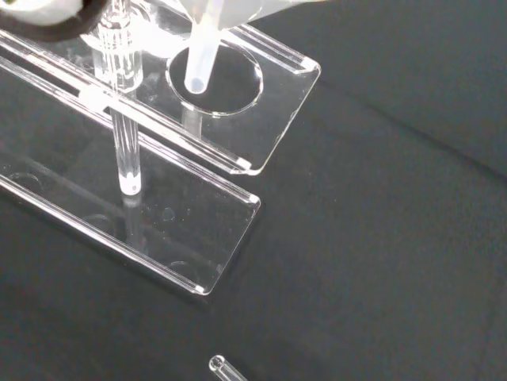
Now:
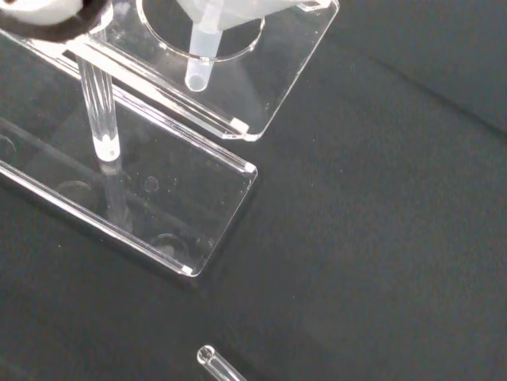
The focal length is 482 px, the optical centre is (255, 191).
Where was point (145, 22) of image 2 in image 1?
[171, 86]
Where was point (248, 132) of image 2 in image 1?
[250, 168]
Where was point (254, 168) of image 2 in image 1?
[258, 199]
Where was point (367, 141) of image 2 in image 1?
[358, 175]
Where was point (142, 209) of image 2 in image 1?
[160, 236]
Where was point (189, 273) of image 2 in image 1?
[201, 292]
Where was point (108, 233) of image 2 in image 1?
[130, 258]
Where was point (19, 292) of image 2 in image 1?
[54, 309]
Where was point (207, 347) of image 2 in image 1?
[218, 356]
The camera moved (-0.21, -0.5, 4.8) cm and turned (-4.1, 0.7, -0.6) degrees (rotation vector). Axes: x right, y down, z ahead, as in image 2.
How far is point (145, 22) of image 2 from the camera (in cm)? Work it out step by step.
Match in image 1: (171, 86)
Lens distortion: small
Without the rotation = (171, 86) rotated by (4.1, -0.7, 0.6) degrees = (165, 48)
Shift in y = 48 - 22 = 26 px
Pixels from centre = 48 - 191 = -143 px
Depth = (focal length * move down - pixels from centre * move ahead) / shift = (482 * (-0.5) - (-143) * 4.8) / 26 = (-241 - (-686.4)) / 26 = 445.4 / 26 = 17.1 cm
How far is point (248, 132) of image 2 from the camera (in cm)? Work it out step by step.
Match in image 1: (250, 168)
Lens distortion: small
Without the rotation = (250, 168) rotated by (4.1, -0.7, 0.6) degrees = (244, 133)
Shift in x = 244 - 248 = -4 px, too small to triangulate
Estimated depth ≈ 16.9 cm
